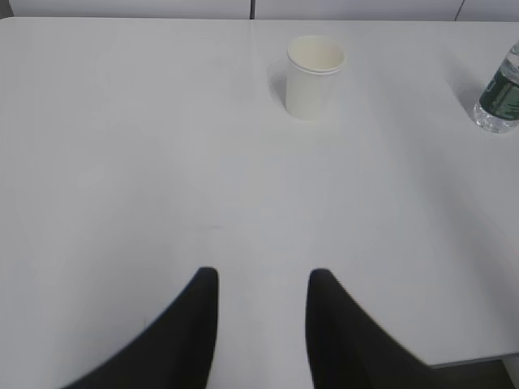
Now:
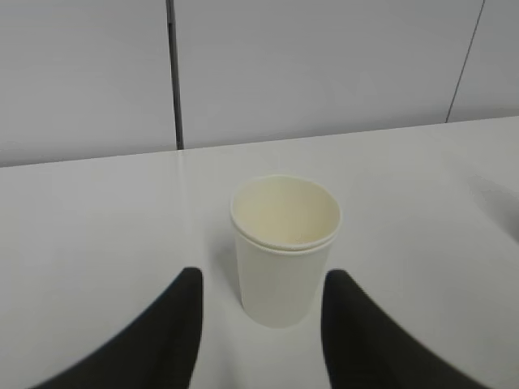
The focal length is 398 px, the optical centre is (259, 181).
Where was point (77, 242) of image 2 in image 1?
[195, 68]
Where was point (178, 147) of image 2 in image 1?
[251, 17]
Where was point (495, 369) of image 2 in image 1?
[410, 149]
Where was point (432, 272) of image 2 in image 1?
[397, 106]
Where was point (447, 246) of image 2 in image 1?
[413, 95]
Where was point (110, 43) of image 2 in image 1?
out of view
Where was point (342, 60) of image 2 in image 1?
out of view
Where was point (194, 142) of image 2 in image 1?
[261, 15]
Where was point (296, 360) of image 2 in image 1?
[310, 132]
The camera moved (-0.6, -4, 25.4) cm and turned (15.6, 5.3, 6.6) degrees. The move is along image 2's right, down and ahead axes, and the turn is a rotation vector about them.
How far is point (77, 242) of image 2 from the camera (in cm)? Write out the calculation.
In image 1: (195, 68)
Lens distortion: small
Corrected for the turn = (195, 68) rotated by (-15.6, -5.3, -6.6) degrees = (153, 188)
Parallax in x = 153 - 77 = 76 px
Pixels from centre = 153 - 259 = -106 px
Depth = (focal length * move right - pixels from centre * move ahead) / parallax = (398 * (-0.6) - (-106) * 25.4) / 76 = (-238.8 - (-2692.4)) / 76 = 2453.6 / 76 = 32.3 cm
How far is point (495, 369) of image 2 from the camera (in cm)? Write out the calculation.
In image 1: (410, 149)
Lens distortion: small
Corrected for the turn = (410, 149) rotated by (-15.6, -5.3, -6.6) degrees = (372, 243)
Parallax in y = 243 - 369 = -126 px
Pixels from centre = 243 - 181 = 62 px
Depth = (focal length * move down - pixels from centre * move ahead) / parallax = (398 * (-4) - 62 * 25.4) / (-126) = (-1592 - 1574.8) / (-126) = -3166.8 / (-126) = 25.1 cm
